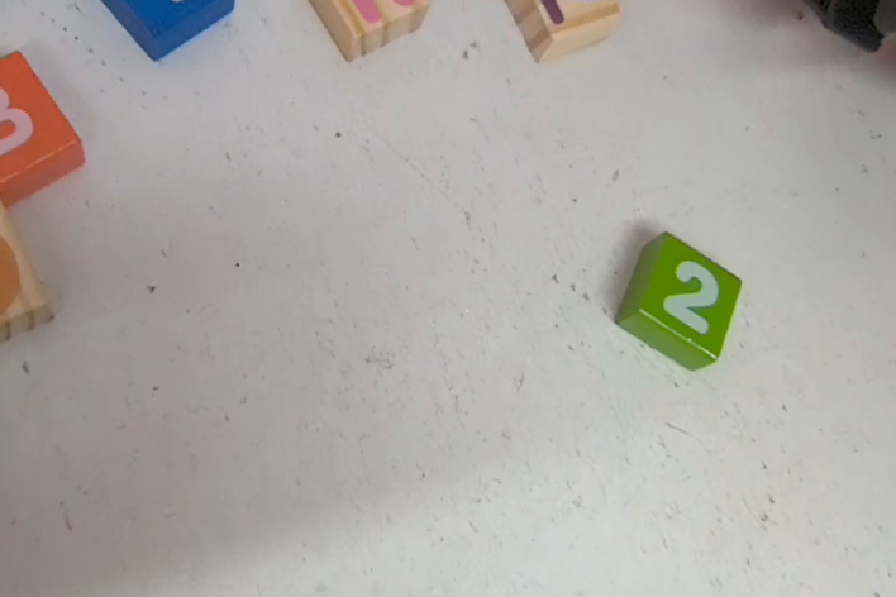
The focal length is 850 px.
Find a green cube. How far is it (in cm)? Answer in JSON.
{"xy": [677, 302], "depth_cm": 26.0}
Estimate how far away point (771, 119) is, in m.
0.311
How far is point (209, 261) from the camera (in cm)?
23.6
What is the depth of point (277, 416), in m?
0.229
